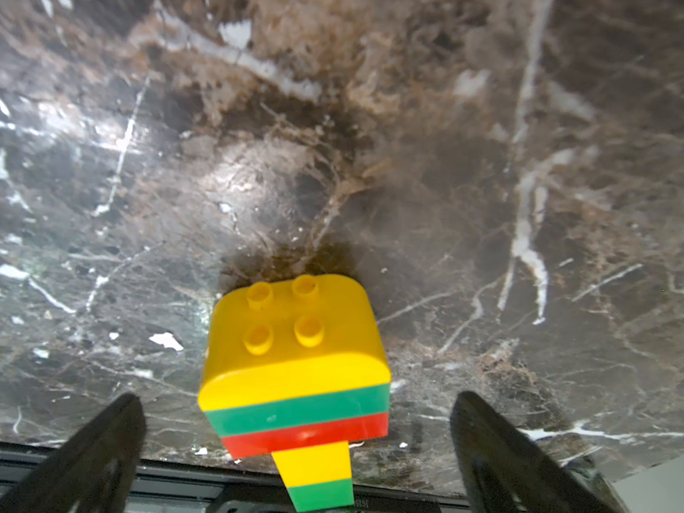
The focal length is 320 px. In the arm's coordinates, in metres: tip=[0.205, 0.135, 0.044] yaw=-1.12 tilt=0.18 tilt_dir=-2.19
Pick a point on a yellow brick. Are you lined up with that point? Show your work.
Yellow brick: pixel (268, 363)
Spot straight below the gripper: (298, 385)
Gap right in the image: about -0.009 m
Gap up in the image: about 0.009 m
Image right, in the arm's axes = (cos(yaw), sin(yaw)) = (cos(-1.12), sin(-1.12)) = (0.436, -0.900)
Image up, in the arm's axes = (-sin(yaw), cos(yaw)) = (0.900, 0.436)
Move = gap right * image right + gap up * image up = -0.009 * (0.436, -0.900) + 0.009 * (0.900, 0.436) = (0.004, 0.012) m
Target = tip + move = (0.205, 0.135) + (0.004, 0.012) = (0.209, 0.147) m
Distance to move = sqrt(0.004^2 + 0.012^2) = 0.013 m
Lined up (within 0.02 m)? 0.013 < 0.02, so yes
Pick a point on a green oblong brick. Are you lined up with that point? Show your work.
Green oblong brick: pixel (364, 401)
Spot straight below the gripper: (298, 385)
Gap right in the image: about 0.023 m
Gap up in the image: about -0.013 m
Image right, in the arm's axes = (cos(yaw), sin(yaw)) = (cos(-1.12), sin(-1.12)) = (0.436, -0.900)
Image up, in the arm's axes = (-sin(yaw), cos(yaw)) = (0.900, 0.436)
Move = gap right * image right + gap up * image up = 0.023 * (0.436, -0.900) + (-0.013) * (0.900, 0.436) = (-0.002, -0.026) m
Target = tip + move = (0.205, 0.135) + (-0.002, -0.026) = (0.203, 0.109) m
Distance to move = sqrt((-0.002)^2 + (-0.026)^2) = 0.026 m
Lined up (within 0.02 m)? 0.026 >= 0.02, so no
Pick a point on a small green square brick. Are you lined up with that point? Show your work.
Small green square brick: pixel (326, 495)
Spot straight below the gripper: (298, 385)
Gap right in the image: about 0.015 m
Gap up in the image: about -0.107 m
Image right, in the arm's axes = (cos(yaw), sin(yaw)) = (cos(-1.12), sin(-1.12)) = (0.436, -0.900)
Image up, in the arm's axes = (-sin(yaw), cos(yaw)) = (0.900, 0.436)
Move = gap right * image right + gap up * image up = 0.015 * (0.436, -0.900) + (-0.107) * (0.900, 0.436) = (-0.090, -0.060) m
Target = tip + move = (0.205, 0.135) + (-0.090, -0.060) = (0.115, 0.075) m
Distance to move = sqrt((-0.090)^2 + (-0.060)^2) = 0.108 m
Lined up (within 0.02 m)? 0.108 >= 0.02, so no
